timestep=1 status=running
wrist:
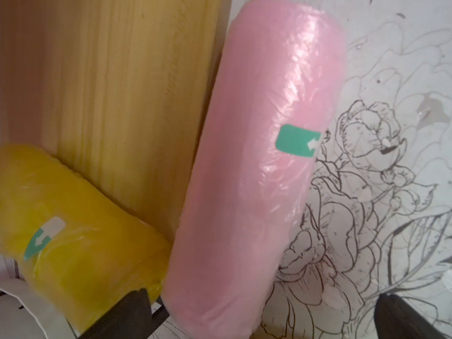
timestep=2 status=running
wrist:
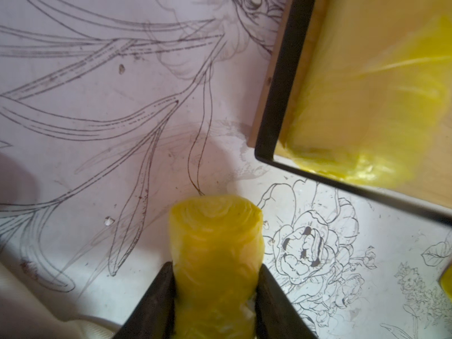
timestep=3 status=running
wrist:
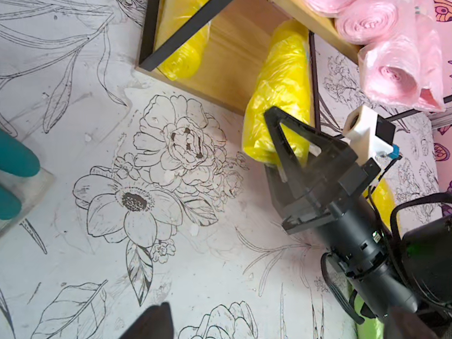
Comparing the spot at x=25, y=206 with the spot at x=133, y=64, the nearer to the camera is the spot at x=25, y=206.
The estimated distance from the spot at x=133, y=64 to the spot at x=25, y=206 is 6 inches.
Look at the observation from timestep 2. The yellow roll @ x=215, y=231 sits 3 inches from the camera.
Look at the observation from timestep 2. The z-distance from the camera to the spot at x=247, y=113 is 4 inches.
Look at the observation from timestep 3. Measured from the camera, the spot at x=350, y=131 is 13 inches away.
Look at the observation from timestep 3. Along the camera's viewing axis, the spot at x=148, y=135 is 13 inches out.
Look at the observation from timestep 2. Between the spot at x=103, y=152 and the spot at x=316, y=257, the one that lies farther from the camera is the spot at x=316, y=257.
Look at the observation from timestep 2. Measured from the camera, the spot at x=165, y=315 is 3 inches away.
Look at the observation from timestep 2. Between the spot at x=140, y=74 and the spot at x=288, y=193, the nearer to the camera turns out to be the spot at x=140, y=74.
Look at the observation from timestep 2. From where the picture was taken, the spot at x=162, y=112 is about 4 inches away.
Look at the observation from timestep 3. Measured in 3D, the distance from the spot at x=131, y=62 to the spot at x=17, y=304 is 8 inches.
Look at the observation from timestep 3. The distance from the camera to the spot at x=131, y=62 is 13 inches.
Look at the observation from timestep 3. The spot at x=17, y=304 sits 10 inches from the camera.
